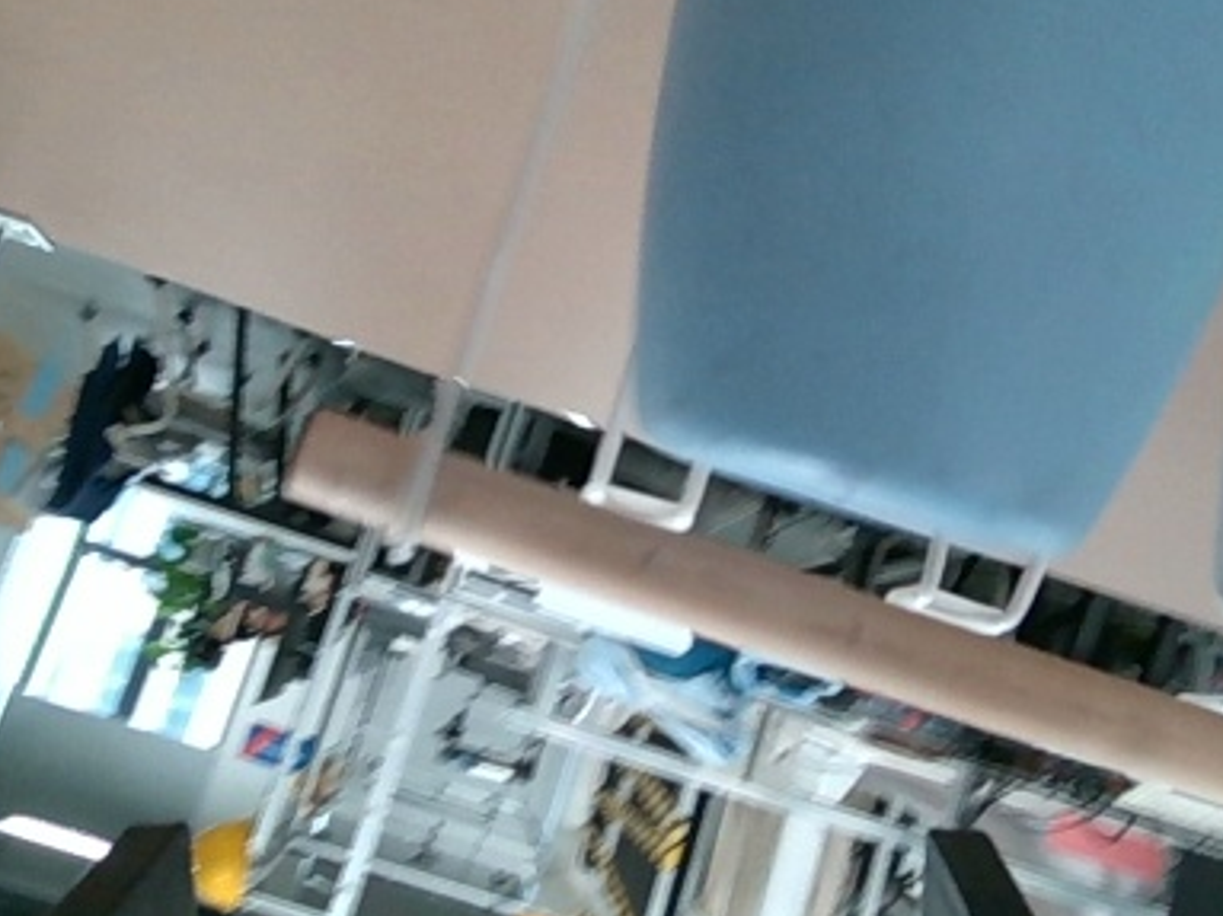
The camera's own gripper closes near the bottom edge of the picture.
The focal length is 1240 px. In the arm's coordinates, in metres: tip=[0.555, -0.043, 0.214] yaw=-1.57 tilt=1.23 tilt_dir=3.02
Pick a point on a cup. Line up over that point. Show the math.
Cup: pixel (1010, 103)
Going straight down, the gripper lands at: (658, 590)
Error right in the image ≈ 0.021 m
Error up in the image ≈ 0.069 m
Image right, in the arm's axes = (cos(yaw), sin(yaw)) = (cos(-1.57), sin(-1.57)) = (0.001, -1.000)
Image up, in the arm's axes = (-sin(yaw), cos(yaw)) = (1.000, 0.001)
Move = error right × image right + error up × image up = 0.021 × (0.001, -1.000) + 0.069 × (1.000, 0.001) = (0.069, -0.021) m
New position = tip + move = (0.555, -0.043) + (0.069, -0.021) = (0.624, -0.064) m
Distance to move = √(0.069² + (-0.021)²) = 0.072 m
Lined up already (within 0.02 m)? 0.072 ≥ 0.02, so no
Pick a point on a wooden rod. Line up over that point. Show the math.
Wooden rod: pixel (886, 646)
Going straight down, the gripper lands at: (658, 590)
Error right in the image ≈ 0.034 m
Error up in the image ≈ -0.007 m
Image right, in the arm's axes = (cos(yaw), sin(yaw)) = (cos(-1.57), sin(-1.57)) = (0.001, -1.000)
Image up, in the arm's axes = (-sin(yaw), cos(yaw)) = (1.000, 0.001)
Move = error right × image right + error up × image up = 0.034 × (0.001, -1.000) + (-0.007) × (1.000, 0.001) = (-0.007, -0.034) m
New position = tip + move = (0.555, -0.043) + (-0.007, -0.034) = (0.548, -0.077) m
Distance to move = √((-0.007)² + (-0.034)²) = 0.035 m
Lined up already (within 0.02 m)? 0.035 ≥ 0.02, so no
